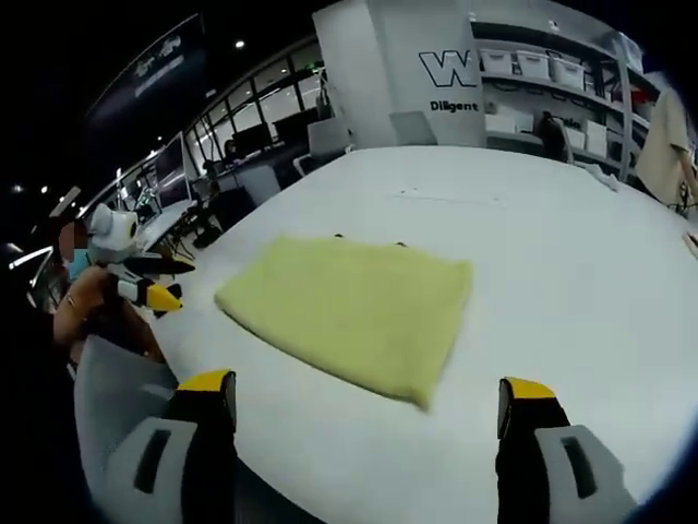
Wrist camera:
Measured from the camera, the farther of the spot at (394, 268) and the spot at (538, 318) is the spot at (394, 268).
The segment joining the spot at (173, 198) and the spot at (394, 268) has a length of 76.7 centimeters.
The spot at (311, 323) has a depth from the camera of 28.2 centimeters.
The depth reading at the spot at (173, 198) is 55.7 centimeters.
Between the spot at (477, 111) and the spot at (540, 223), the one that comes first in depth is the spot at (540, 223).
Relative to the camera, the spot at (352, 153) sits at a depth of 105.8 centimeters.
